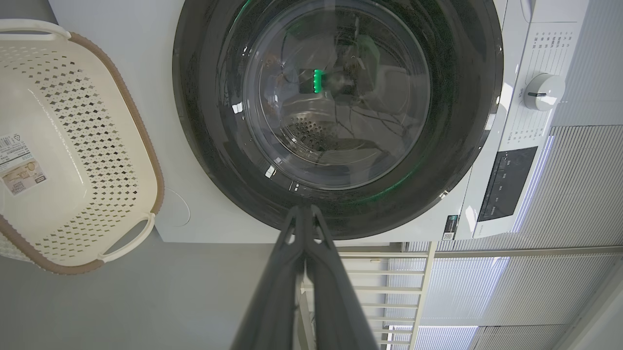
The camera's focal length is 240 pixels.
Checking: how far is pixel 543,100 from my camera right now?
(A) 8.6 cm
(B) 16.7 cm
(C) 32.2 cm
(C) 32.2 cm

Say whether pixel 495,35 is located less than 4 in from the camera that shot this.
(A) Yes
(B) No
(B) No

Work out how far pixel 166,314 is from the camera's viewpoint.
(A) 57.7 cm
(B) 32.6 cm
(A) 57.7 cm

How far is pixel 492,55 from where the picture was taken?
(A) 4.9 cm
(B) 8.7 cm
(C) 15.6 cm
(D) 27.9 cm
(D) 27.9 cm

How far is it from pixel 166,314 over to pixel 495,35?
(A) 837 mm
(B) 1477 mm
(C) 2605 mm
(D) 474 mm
(A) 837 mm

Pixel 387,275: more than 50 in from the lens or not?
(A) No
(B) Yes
(B) Yes

